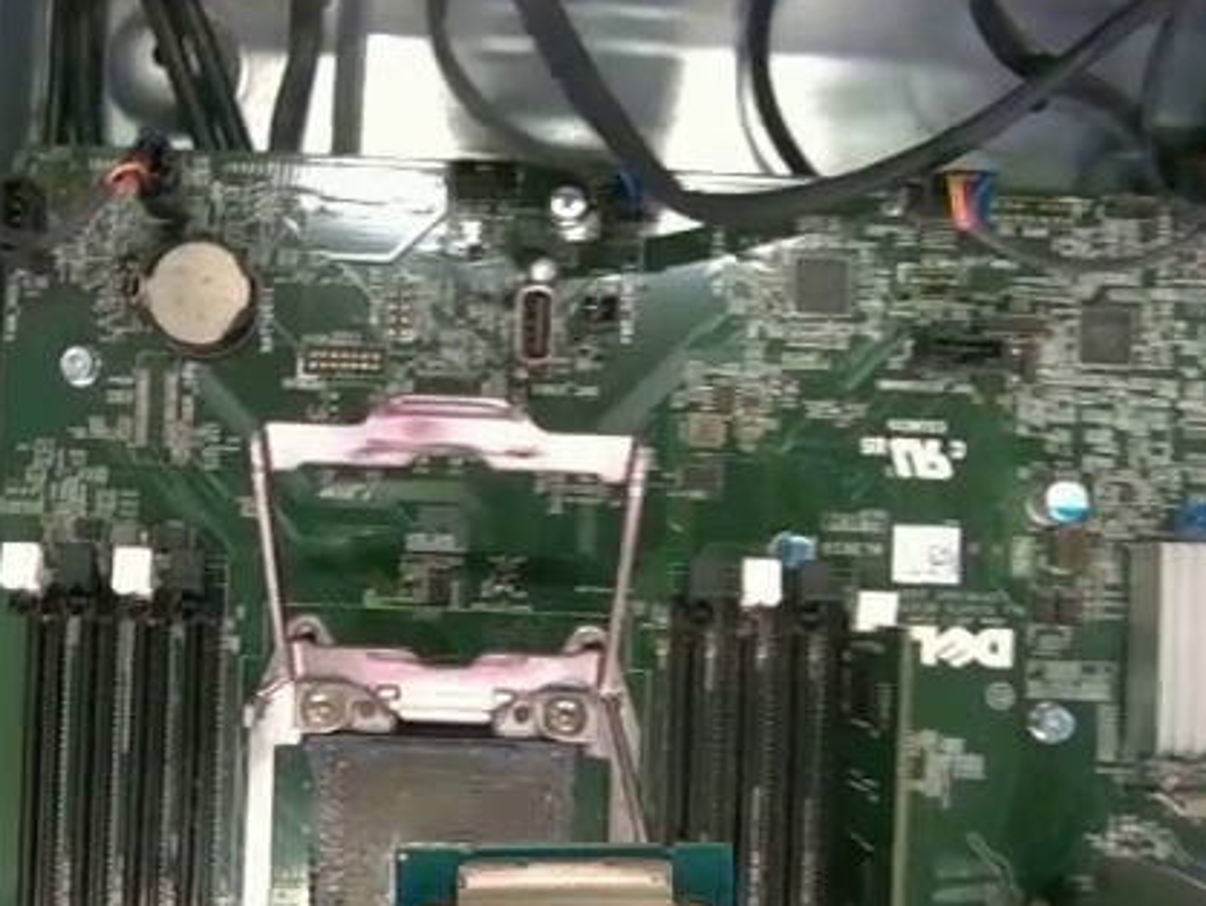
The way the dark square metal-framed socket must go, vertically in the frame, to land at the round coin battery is up.
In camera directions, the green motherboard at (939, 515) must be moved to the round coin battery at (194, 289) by 5.9 inches to the left, 1.7 inches up and 0.3 inches back.
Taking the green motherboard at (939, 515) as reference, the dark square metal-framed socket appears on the left side in the photo.
